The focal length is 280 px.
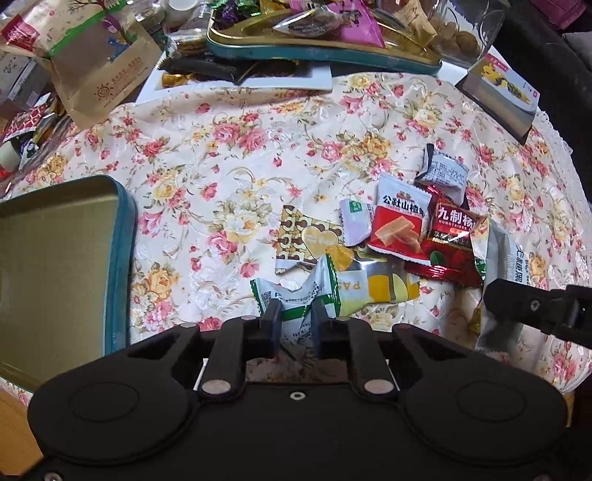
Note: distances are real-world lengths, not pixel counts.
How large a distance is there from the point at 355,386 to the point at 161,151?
270 mm

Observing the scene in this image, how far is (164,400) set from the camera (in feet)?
0.17

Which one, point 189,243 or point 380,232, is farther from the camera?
point 189,243

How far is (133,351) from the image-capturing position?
0.233 ft

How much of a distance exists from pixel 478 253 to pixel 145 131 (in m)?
0.36

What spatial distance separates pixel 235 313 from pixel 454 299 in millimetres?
175

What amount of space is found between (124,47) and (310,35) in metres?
0.23

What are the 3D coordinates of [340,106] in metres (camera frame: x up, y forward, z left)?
(0.140, 0.259, -0.043)

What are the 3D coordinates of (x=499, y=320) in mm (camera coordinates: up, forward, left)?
(-43, 117, -109)

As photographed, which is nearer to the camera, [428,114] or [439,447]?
[439,447]

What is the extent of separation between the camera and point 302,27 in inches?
8.37

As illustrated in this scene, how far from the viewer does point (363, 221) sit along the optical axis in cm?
20.0

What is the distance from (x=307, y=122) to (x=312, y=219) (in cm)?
11.5

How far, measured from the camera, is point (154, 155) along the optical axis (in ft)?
0.80

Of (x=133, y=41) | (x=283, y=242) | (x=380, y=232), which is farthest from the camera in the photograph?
(x=133, y=41)

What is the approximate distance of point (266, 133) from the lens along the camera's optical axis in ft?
0.81

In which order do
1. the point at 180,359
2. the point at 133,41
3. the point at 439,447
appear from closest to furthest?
the point at 439,447 < the point at 180,359 < the point at 133,41

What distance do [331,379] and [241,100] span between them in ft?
0.88

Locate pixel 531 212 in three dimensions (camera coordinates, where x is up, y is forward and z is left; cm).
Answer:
(3.2, 22.9, -26.3)

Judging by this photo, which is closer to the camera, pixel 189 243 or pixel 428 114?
pixel 189 243

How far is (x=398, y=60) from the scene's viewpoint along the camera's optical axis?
260mm

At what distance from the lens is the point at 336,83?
0.26 metres

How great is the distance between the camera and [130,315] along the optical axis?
19.1 cm
